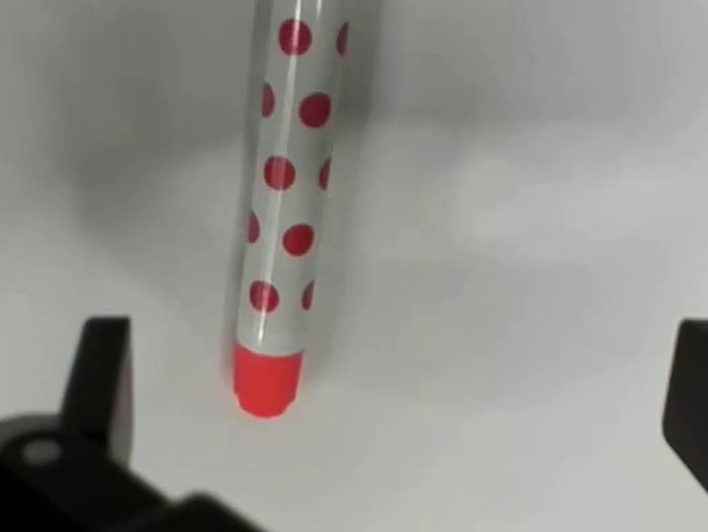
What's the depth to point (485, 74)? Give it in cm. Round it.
Approx. 23 cm.
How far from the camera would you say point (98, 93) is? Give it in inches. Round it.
Approx. 9 in.
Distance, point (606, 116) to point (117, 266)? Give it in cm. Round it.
Approx. 12 cm.
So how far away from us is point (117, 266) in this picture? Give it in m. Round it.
Approx. 0.24 m.
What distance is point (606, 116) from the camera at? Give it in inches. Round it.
Approx. 9 in.
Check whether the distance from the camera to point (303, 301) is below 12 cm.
No.
